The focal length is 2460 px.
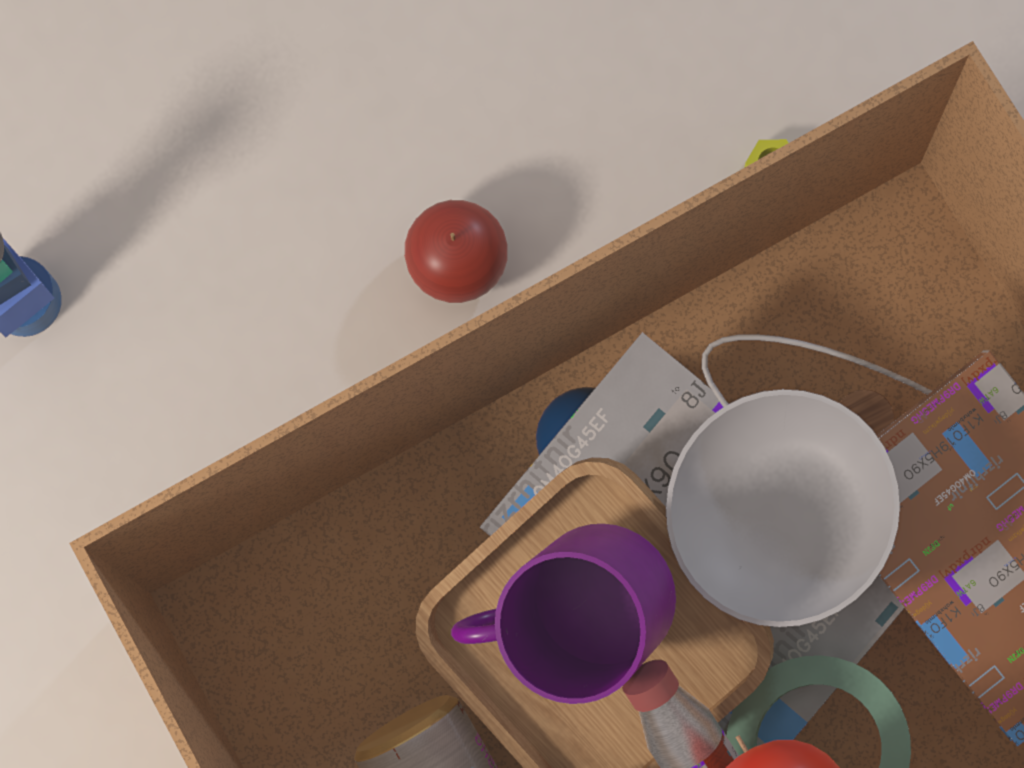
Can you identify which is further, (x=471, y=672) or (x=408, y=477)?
(x=408, y=477)

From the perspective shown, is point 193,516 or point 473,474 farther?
point 473,474

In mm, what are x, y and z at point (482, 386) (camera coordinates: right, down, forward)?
(-19, 2, 1567)

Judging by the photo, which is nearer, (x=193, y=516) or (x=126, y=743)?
(x=193, y=516)

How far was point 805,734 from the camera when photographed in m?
1.577

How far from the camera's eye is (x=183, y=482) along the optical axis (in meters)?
1.403

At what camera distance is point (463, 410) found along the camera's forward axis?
160.4 cm

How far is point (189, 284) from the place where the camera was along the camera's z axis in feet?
5.429

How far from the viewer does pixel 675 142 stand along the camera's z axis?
166.4 centimetres

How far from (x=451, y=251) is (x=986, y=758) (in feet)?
1.550

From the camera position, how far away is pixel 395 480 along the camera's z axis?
5.314 feet

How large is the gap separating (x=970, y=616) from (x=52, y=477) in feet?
1.987

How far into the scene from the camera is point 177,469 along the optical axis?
5.344ft

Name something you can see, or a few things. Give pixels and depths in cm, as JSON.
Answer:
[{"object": "bowl", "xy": [782, 508], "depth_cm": 146.1}]

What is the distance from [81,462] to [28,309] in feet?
0.354

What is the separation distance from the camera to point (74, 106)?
1683 mm

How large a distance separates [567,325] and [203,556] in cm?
28.3

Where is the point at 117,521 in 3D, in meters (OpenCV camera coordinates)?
(-0.225, 0.078, 1.400)
